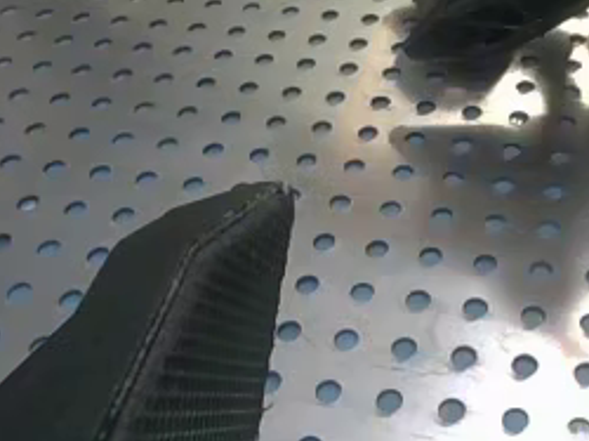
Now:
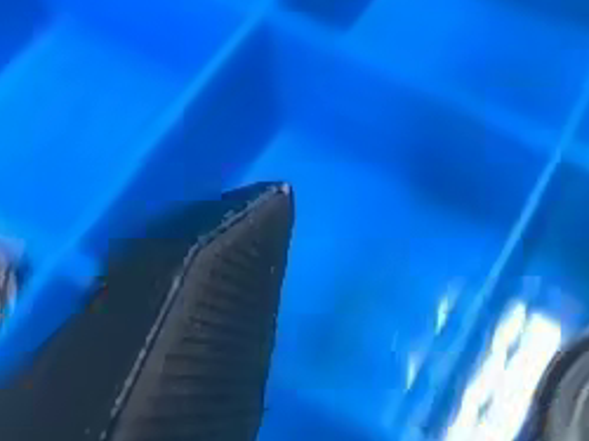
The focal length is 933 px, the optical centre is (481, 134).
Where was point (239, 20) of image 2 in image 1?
out of view
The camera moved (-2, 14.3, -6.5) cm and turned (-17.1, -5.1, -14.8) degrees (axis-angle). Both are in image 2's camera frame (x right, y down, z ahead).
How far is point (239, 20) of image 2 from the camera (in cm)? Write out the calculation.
Match in image 1: out of view, so can't triangulate
Depth by eye: about 16.3 cm
